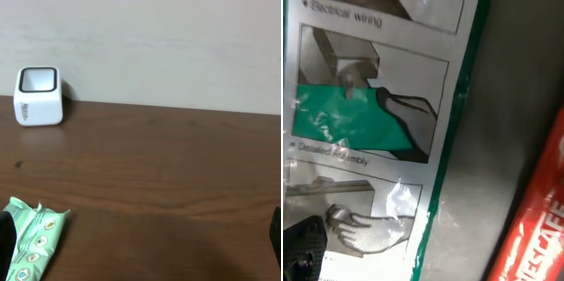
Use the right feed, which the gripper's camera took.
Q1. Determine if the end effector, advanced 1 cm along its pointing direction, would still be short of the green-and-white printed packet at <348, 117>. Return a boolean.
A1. True

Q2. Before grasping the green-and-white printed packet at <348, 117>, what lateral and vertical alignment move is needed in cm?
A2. left by 3.6 / up by 3.7

